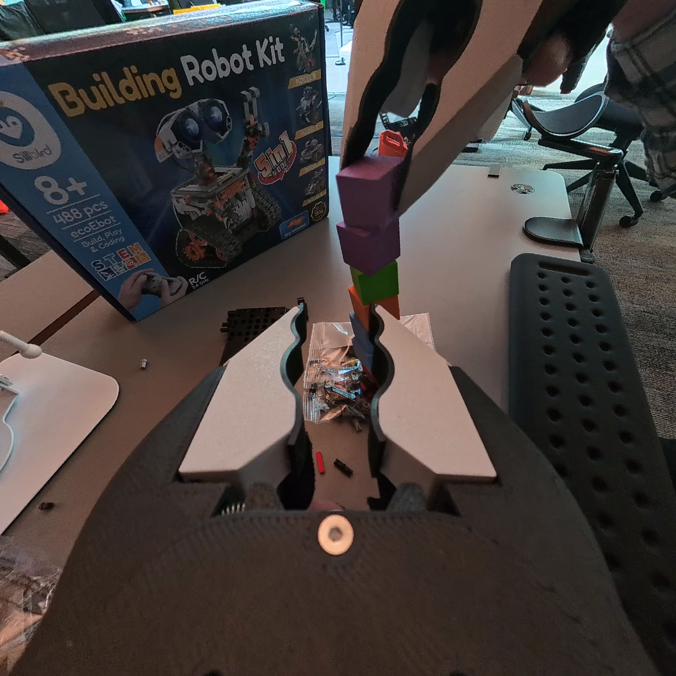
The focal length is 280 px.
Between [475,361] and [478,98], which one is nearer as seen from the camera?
[478,98]

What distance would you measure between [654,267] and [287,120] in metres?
1.859

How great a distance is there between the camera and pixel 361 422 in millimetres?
249

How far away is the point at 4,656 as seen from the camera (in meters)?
0.159

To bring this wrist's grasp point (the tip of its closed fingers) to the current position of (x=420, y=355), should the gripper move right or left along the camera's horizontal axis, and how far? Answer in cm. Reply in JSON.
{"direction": "right", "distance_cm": 2.8}

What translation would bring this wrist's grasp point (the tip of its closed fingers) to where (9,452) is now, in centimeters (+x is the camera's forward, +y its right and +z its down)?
(9.4, -28.5, 11.5)

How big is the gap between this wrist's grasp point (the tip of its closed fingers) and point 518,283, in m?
0.263

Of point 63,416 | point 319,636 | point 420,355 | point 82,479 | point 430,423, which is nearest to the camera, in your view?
point 319,636

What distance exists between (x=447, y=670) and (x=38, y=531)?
1.040 feet

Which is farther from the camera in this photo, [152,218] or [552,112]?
[552,112]

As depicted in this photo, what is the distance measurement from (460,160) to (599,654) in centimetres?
271.2

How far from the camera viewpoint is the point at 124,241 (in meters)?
0.281

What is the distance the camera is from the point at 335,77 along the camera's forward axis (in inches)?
139.48

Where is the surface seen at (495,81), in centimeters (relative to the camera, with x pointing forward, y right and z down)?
(10.5, 5.9, -9.5)

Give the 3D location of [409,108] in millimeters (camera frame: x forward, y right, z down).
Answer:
(164, 41, -133)

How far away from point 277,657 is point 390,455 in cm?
4.0

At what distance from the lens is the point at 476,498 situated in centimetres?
5.8

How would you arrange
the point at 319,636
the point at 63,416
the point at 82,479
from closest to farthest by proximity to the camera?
the point at 319,636 < the point at 82,479 < the point at 63,416

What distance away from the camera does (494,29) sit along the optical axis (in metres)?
0.101

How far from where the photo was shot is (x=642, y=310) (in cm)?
119.0

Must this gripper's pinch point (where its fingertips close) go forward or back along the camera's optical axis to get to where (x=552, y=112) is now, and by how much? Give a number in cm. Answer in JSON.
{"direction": "forward", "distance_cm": 29.3}

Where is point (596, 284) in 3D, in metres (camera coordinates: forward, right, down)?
(0.303, 0.277, -0.057)

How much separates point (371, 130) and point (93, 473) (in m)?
0.324

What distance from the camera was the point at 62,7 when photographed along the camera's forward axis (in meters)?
1.885

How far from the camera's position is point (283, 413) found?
3.01 inches

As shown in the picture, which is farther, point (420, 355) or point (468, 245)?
point (468, 245)

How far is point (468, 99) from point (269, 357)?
0.123 metres
